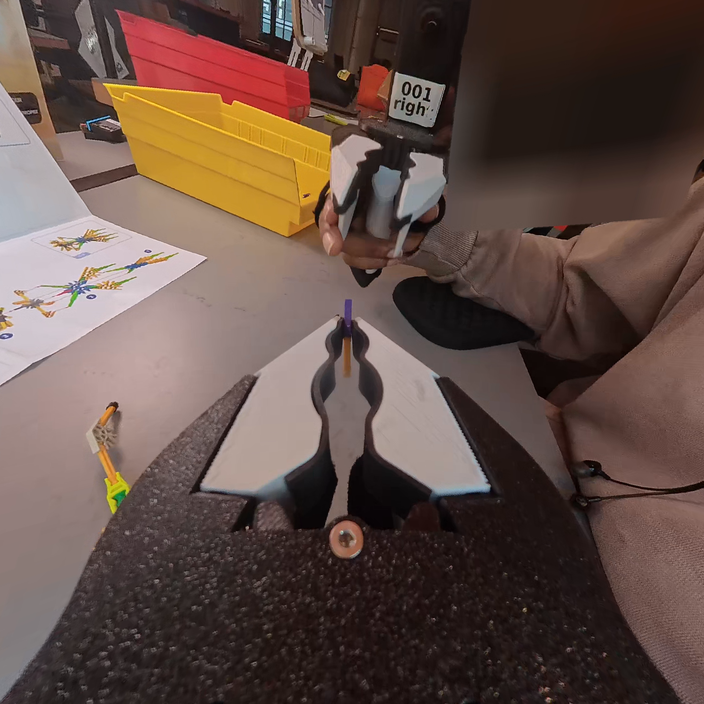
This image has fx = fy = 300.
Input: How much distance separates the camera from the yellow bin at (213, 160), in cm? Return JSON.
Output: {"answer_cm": 38.5}
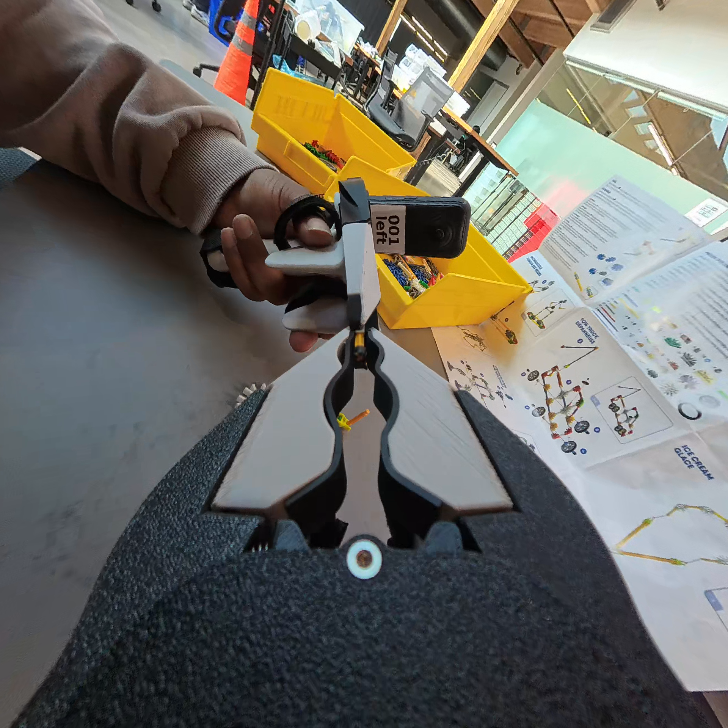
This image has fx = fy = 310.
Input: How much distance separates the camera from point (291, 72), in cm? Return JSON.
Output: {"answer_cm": 211.5}
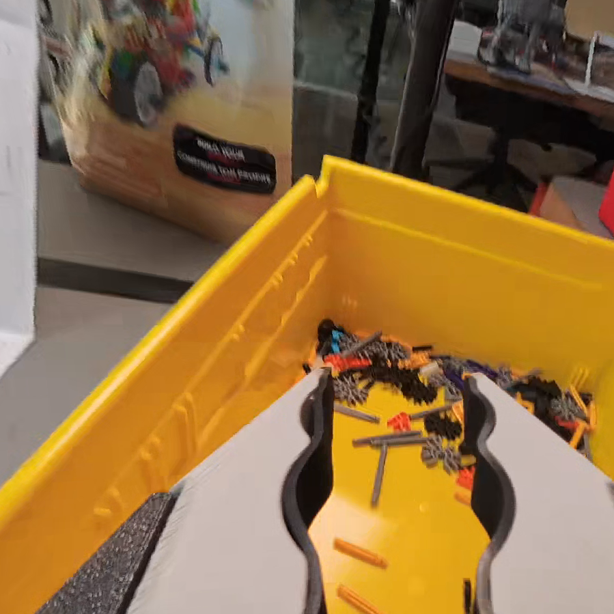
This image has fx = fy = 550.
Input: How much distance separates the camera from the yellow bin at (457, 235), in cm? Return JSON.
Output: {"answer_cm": 32.5}
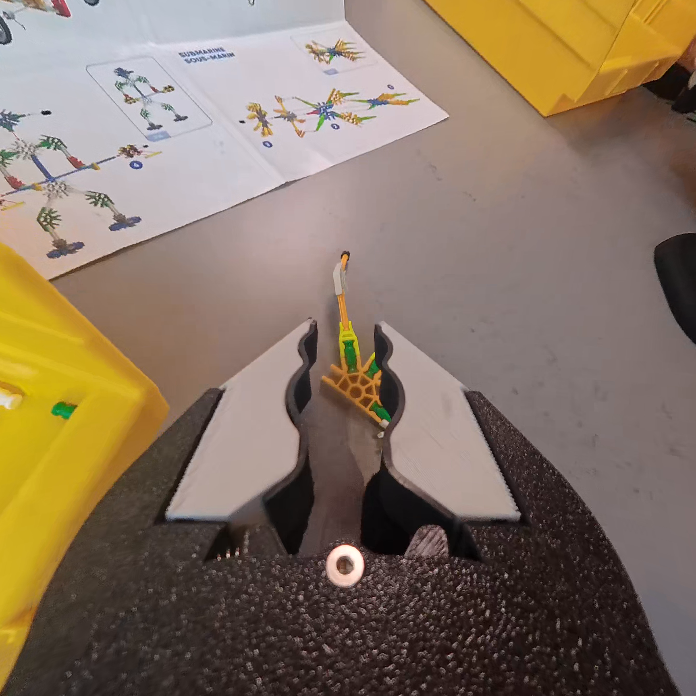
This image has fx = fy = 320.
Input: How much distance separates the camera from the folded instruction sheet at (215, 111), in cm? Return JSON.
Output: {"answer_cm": 23.8}
